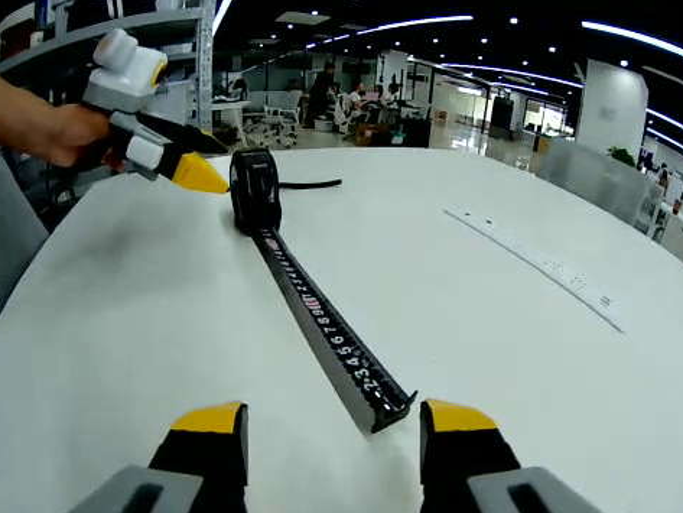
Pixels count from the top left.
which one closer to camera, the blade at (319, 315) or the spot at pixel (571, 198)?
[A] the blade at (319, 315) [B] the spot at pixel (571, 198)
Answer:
A
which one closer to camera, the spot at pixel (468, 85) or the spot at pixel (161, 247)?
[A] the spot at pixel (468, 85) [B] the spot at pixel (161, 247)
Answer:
B
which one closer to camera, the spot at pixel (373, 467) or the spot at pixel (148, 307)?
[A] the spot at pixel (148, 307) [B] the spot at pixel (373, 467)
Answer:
B
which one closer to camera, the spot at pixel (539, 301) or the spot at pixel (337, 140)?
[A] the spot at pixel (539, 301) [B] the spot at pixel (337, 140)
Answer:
A
